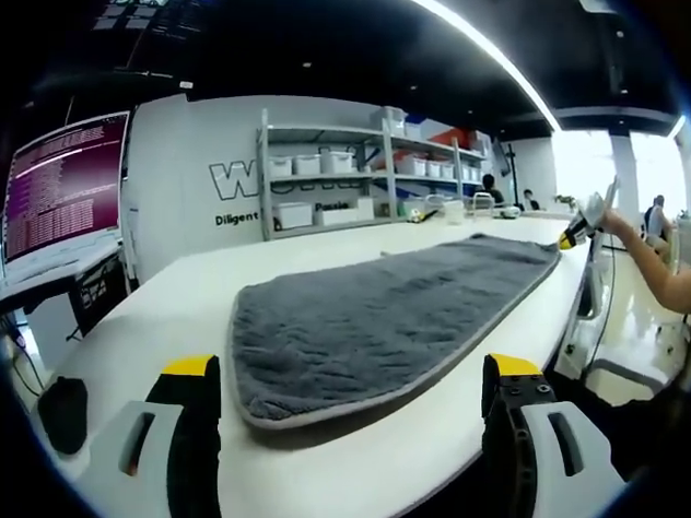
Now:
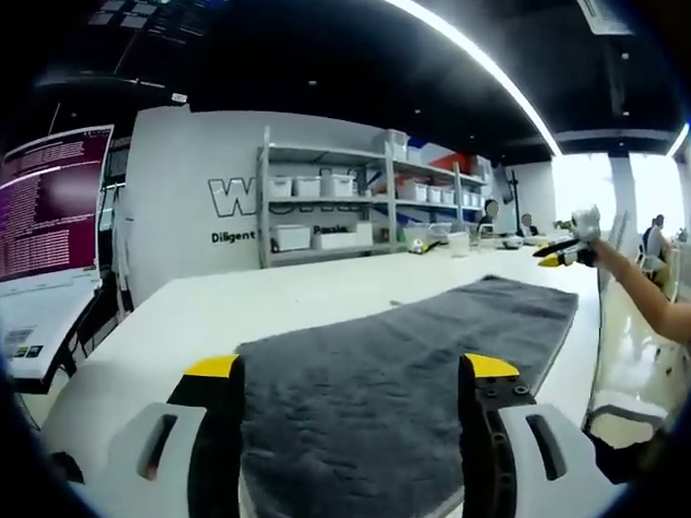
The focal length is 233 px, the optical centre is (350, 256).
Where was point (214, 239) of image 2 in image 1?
[218, 222]
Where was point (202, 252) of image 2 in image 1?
[207, 235]
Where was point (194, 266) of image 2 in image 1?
[199, 249]
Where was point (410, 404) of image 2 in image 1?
[385, 315]
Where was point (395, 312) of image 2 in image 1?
[384, 260]
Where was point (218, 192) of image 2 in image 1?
[219, 177]
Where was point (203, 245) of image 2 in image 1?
[207, 228]
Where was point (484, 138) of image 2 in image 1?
[483, 113]
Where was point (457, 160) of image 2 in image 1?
[456, 135]
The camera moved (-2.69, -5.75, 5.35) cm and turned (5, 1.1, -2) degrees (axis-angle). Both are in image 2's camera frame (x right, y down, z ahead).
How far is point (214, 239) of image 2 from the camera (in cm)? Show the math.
Match in image 1: (218, 222)
Lens distortion: too large to triangulate
Depth by eye ≈ 234.3 cm
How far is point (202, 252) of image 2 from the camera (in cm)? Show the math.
Match in image 1: (207, 235)
Lens distortion: too large to triangulate
Depth by eye ≈ 227.1 cm
